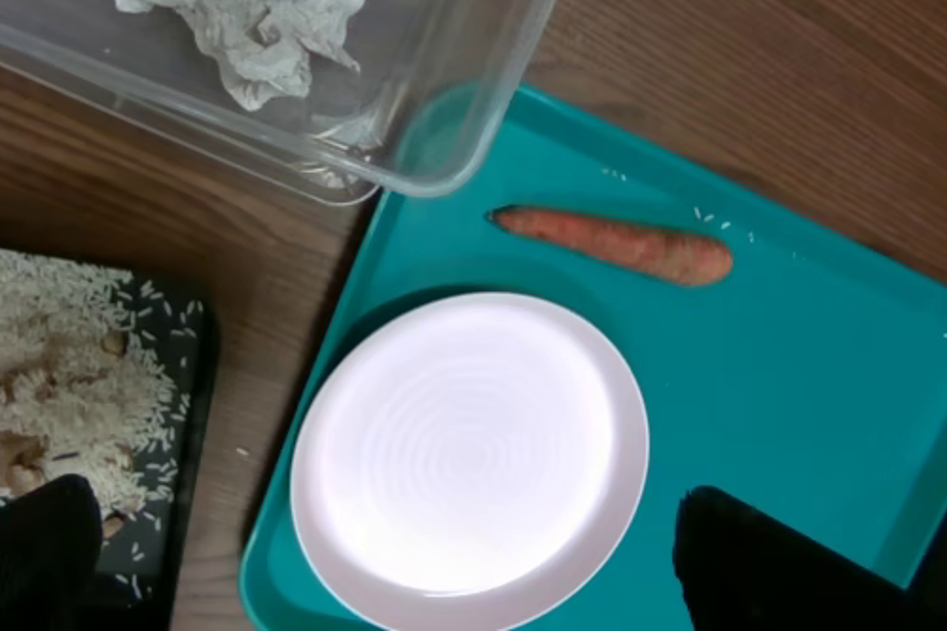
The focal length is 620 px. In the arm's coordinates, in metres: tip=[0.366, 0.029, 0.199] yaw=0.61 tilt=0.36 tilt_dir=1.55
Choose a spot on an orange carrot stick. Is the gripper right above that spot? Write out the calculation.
Orange carrot stick: pixel (680, 258)
Going straight down, the gripper lands at: (295, 291)
Offset right in the picture ≈ 0.184 m
Offset up in the picture ≈ 0.018 m
Picture right, in the arm's axes = (cos(yaw), sin(yaw)) = (cos(0.61), sin(0.61)) = (0.820, 0.573)
Picture up, in the arm's axes = (-sin(yaw), cos(yaw)) = (-0.573, 0.820)
Move = offset right · picture right + offset up · picture up = 0.184 · (0.820, 0.573) + 0.018 · (-0.573, 0.820) = (0.141, 0.120) m
Goal = tip + move = (0.366, 0.029) + (0.141, 0.120) = (0.507, 0.149) m
Distance to move = √(0.141² + 0.120²) = 0.185 m
Lined up (within 0.02 m)? 0.185 ≥ 0.02, so no
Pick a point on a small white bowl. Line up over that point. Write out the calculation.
Small white bowl: pixel (470, 463)
Going straight down, the gripper lands at: (295, 291)
Offset right in the picture ≈ 0.089 m
Offset up in the picture ≈ -0.091 m
Picture right, in the arm's axes = (cos(yaw), sin(yaw)) = (cos(0.61), sin(0.61)) = (0.820, 0.573)
Picture up, in the arm's axes = (-sin(yaw), cos(yaw)) = (-0.573, 0.820)
Move = offset right · picture right + offset up · picture up = 0.089 · (0.820, 0.573) + (-0.091) · (-0.573, 0.820) = (0.125, -0.024) m
Goal = tip + move = (0.366, 0.029) + (0.125, -0.024) = (0.491, 0.005) m
Distance to move = √(0.125² + (-0.024)²) = 0.127 m
Lined up before the move (within 0.02 m)? 0.127 ≥ 0.02, so no
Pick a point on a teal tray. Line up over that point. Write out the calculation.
Teal tray: pixel (815, 374)
Going straight down, the gripper lands at: (295, 291)
Offset right in the picture ≈ 0.304 m
Offset up in the picture ≈ -0.056 m
Picture right, in the arm's axes = (cos(yaw), sin(yaw)) = (cos(0.61), sin(0.61)) = (0.820, 0.573)
Picture up, in the arm's axes = (-sin(yaw), cos(yaw)) = (-0.573, 0.820)
Move = offset right · picture right + offset up · picture up = 0.304 · (0.820, 0.573) + (-0.056) · (-0.573, 0.820) = (0.281, 0.128) m
Goal = tip + move = (0.366, 0.029) + (0.281, 0.128) = (0.647, 0.157) m
Distance to move = √(0.281² + 0.128²) = 0.309 m
Lined up before the move (within 0.02 m)? 0.309 ≥ 0.02, so no
